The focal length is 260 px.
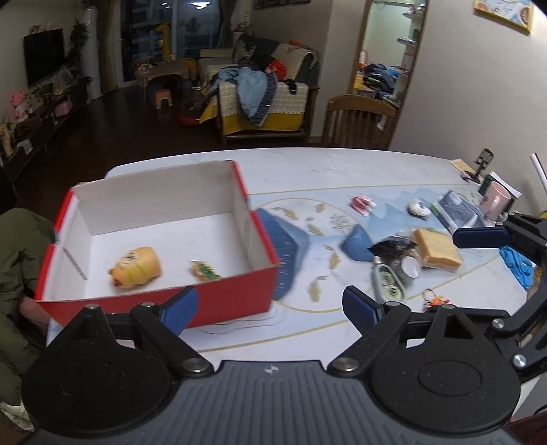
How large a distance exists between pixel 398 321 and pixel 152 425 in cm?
7.9

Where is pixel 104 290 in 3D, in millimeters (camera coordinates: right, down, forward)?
(-250, 93, 318)

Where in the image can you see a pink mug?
(495, 205)

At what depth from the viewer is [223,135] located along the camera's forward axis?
1943 millimetres

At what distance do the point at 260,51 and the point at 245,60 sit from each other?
593mm

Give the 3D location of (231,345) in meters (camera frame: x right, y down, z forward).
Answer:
(-0.050, 0.146, 0.296)

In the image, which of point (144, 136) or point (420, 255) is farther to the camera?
point (144, 136)

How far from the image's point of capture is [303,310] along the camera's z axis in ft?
1.123

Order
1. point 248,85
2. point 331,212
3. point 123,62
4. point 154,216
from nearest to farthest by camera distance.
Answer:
point 154,216 < point 331,212 < point 248,85 < point 123,62

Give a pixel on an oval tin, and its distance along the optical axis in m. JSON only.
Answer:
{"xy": [388, 280], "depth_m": 0.372}

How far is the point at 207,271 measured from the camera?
0.349 meters

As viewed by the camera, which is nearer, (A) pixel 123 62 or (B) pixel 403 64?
(B) pixel 403 64

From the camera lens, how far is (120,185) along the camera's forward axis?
1.145 feet

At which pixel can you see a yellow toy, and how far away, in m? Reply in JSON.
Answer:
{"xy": [136, 267], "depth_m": 0.308}

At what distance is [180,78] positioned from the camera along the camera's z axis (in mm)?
2748

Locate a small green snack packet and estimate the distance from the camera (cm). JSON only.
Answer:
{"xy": [204, 270], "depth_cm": 34.9}

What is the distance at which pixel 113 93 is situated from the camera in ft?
10.893

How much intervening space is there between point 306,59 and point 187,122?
127.2 centimetres

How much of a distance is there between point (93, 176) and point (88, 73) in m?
2.834

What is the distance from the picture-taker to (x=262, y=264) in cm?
30.9

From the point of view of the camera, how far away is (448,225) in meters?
0.496

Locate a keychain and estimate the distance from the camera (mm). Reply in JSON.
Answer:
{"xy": [434, 301], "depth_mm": 352}

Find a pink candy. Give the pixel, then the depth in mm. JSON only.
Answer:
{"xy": [362, 203], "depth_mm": 504}
